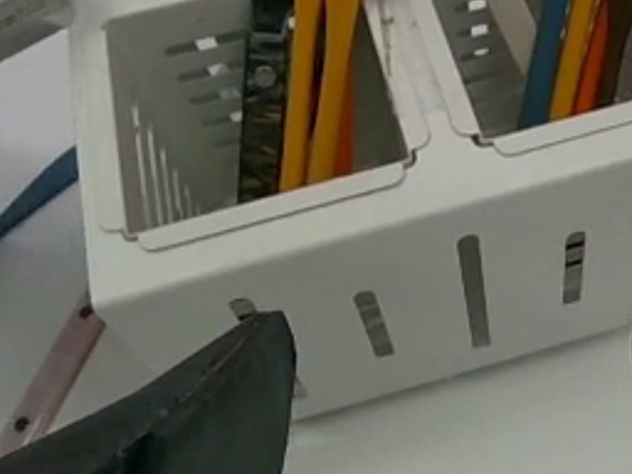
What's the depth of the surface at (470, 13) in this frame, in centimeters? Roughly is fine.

~31 centimeters

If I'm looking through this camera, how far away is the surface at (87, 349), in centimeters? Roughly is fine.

~39 centimeters

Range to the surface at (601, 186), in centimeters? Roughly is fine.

~25 centimeters

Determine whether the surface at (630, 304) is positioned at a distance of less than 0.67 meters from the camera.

Yes

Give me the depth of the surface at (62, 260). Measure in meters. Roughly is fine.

~0.41 meters

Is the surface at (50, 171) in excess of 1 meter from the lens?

No

